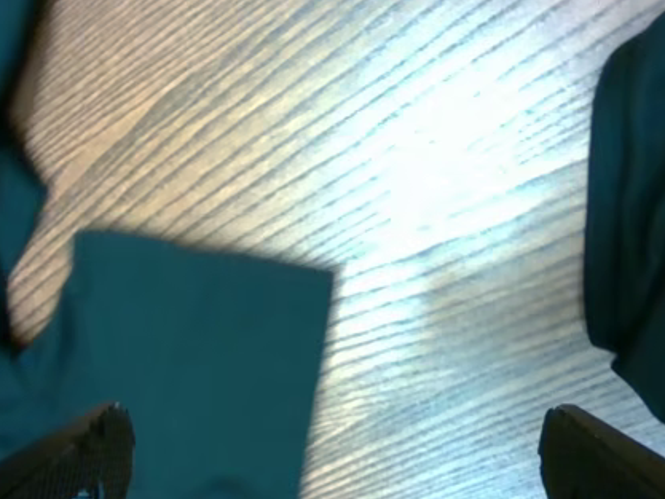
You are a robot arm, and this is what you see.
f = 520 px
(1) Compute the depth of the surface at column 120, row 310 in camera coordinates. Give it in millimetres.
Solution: 291 millimetres
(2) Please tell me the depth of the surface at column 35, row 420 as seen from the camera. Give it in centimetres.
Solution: 32.1 centimetres
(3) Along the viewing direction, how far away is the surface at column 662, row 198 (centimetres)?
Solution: 19.2 centimetres
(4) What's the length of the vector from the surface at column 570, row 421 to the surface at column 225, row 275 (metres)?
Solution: 0.207 metres
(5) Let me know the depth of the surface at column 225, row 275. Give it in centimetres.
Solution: 26.9 centimetres
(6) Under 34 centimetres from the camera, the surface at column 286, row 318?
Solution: yes
